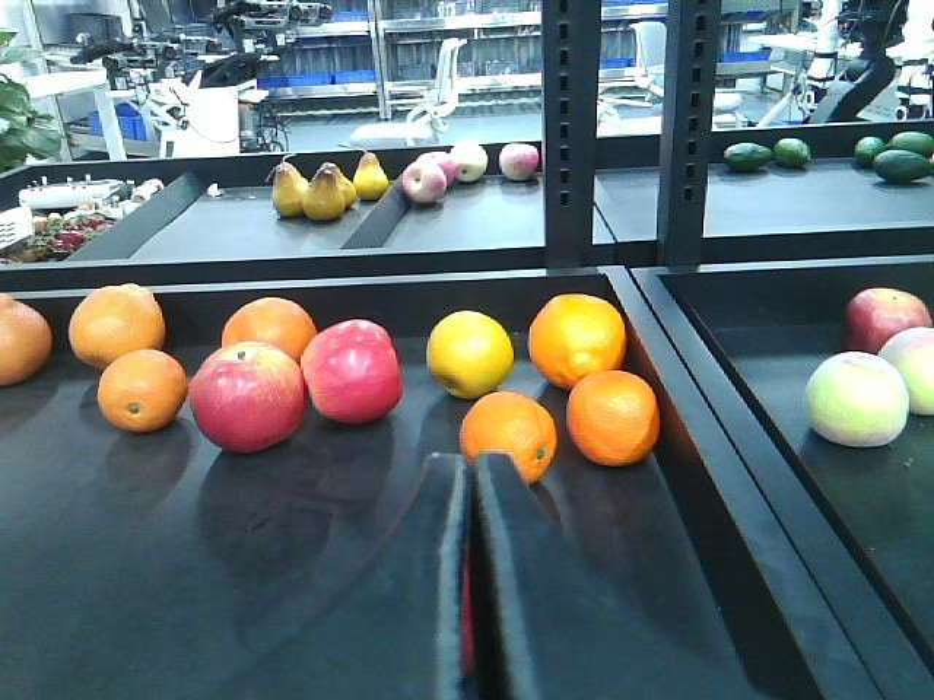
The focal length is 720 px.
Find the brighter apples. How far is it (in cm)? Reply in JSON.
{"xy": [248, 397], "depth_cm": 58.9}
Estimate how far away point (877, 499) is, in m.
0.531
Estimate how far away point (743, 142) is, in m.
1.474
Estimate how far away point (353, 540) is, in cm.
51.9
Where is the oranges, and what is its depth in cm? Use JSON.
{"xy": [510, 435], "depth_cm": 53.0}
